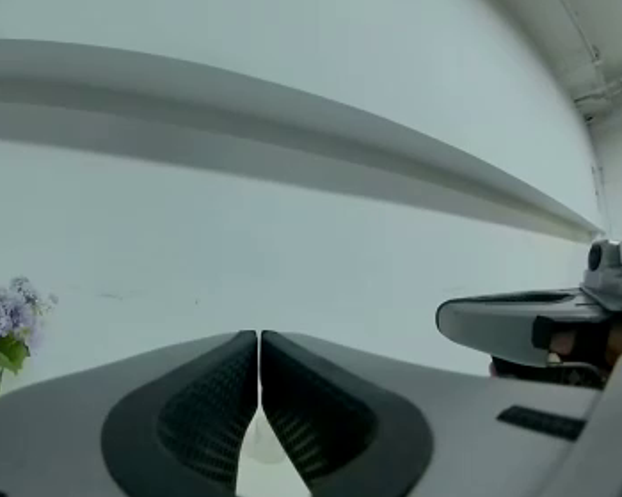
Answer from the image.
1. What's the camera depth reading for the ledge seen at (215, 121)? Use cm. Return JSON.
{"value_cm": 54.3}
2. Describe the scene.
A pale wall with a long horizontal ledge fills most of the view. Grey gripper jaws with dark textured pads reach in from the bottom, and purple flowers with green leaves show at the left edge. On the right, a hand is by a grey and black device.
3. Calculate the distance from the ledge seen at (215, 121) to the surface at (27, 252). Use cm. Return JSON.
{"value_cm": 50.0}
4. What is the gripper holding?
Nothing that can be seen.
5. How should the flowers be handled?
Grip them gently by the stem, so the petals and leaves aren't crushed.
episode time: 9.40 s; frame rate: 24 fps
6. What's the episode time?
The episode time is 9.40 s.
